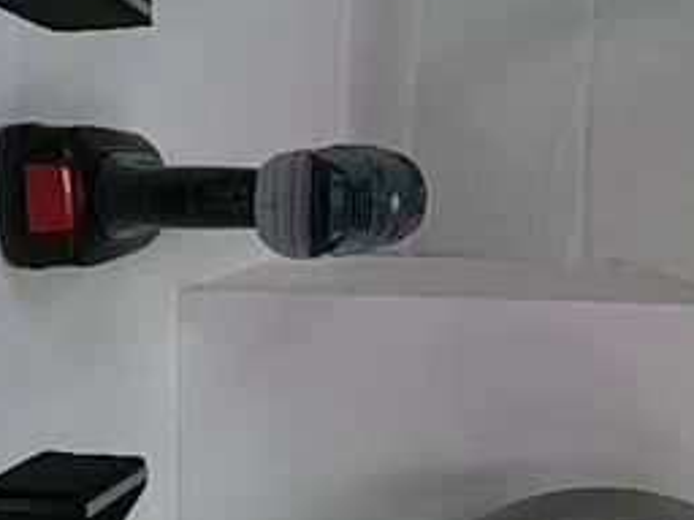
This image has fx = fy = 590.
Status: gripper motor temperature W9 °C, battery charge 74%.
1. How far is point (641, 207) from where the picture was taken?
The scene depth at point (641, 207) is 35.1 inches.
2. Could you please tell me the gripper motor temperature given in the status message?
The gripper motor temperature is given as W9 °C.
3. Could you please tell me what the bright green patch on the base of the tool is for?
The patch on the base of the tool is actually red rather than green, and its purpose isn't clear from the photo.
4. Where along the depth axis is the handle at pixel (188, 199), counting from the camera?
In camera coordinates, the handle at pixel (188, 199) has a depth of 10.4 inches.
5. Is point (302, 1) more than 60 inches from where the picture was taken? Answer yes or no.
no
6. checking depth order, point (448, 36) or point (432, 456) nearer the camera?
From the camera's viewpoint, the closer of point (448, 36) and point (432, 456) is point (432, 456).
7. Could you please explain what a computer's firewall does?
A firewall monitors network traffic and blocks connections that its rules don't allow.
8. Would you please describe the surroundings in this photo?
The surroundings are plain and pale, with whitish-grey surfaces and a large white box-like shape.
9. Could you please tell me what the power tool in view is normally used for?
It is normally used for drilling holes and driving screws.
